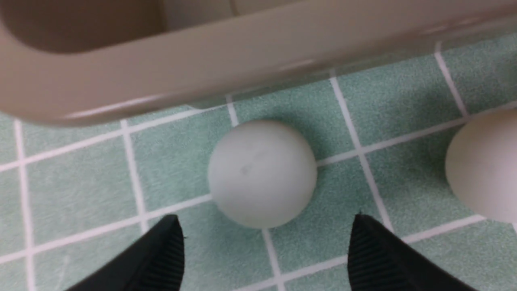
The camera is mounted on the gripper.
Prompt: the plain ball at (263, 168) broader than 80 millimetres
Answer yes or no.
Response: no

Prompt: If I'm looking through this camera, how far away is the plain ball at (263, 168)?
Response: 119 millimetres

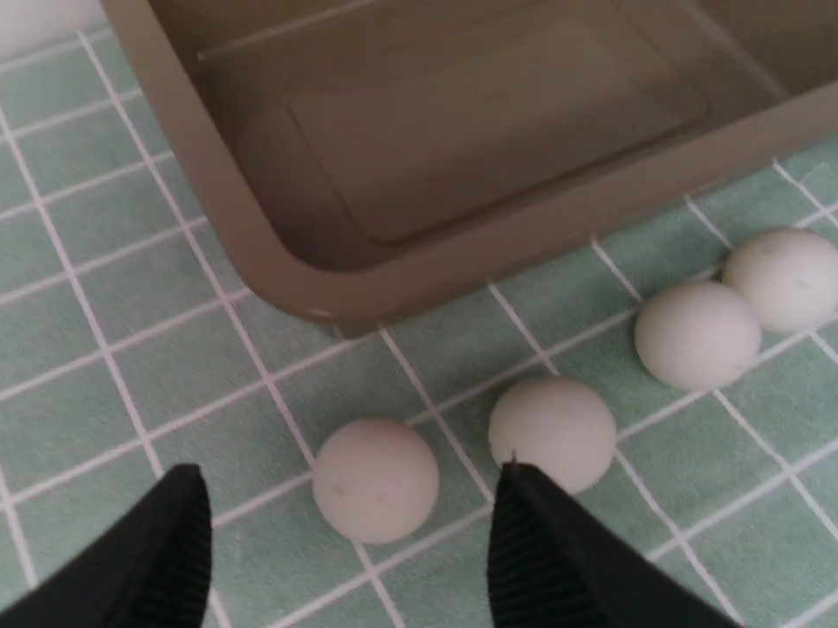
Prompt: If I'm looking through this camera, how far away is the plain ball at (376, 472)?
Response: 235 millimetres

